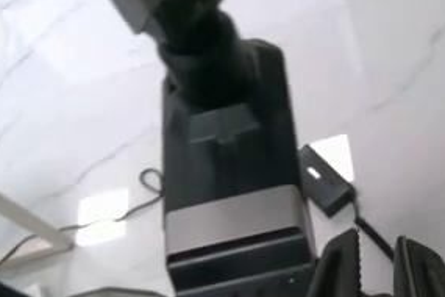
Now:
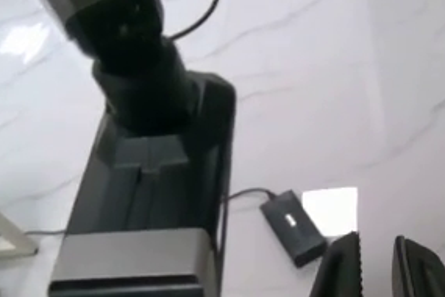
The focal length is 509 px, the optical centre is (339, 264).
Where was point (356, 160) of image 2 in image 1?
[364, 103]
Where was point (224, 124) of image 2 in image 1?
[282, 87]
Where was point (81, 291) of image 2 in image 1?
[196, 259]
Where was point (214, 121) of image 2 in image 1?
[273, 85]
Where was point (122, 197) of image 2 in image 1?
[205, 169]
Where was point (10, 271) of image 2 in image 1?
[51, 269]
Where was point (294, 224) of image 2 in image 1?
[318, 176]
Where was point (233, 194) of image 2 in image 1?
hidden
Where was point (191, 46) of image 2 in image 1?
hidden
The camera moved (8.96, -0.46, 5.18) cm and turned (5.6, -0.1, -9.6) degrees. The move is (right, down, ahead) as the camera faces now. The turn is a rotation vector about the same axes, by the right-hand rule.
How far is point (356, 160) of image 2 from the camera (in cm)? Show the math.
Match in image 1: (364, 103)
Lens distortion: small
Corrected for the turn = (364, 103) rotated by (-5.6, 0.1, 9.6) degrees = (386, 162)
Disparity in x = 386 - 356 = 30 px
Pixels from centre = 386 - 339 = 47 px
Depth = (focal length * move right - pixels from centre * move ahead) / disparity = (509 * 8.96 - 47 * 5.18) / 30 = (4560.64 - 243.46) / 30 = 4317.18 / 30 = 143.9 cm
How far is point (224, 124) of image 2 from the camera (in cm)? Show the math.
Match in image 1: (282, 87)
Lens distortion: small
Corrected for the turn = (282, 87) rotated by (-5.6, 0.1, 9.6) degrees = (310, 134)
Disparity in x = 310 - 224 = 86 px
Pixels from centre = 310 - 339 = -29 px
Depth = (focal length * move right - pixels from centre * move ahead) / disparity = (509 * 8.96 - (-29) * 5.18) / 86 = (4560.64 - (-150.22)) / 86 = 4710.86 / 86 = 54.8 cm
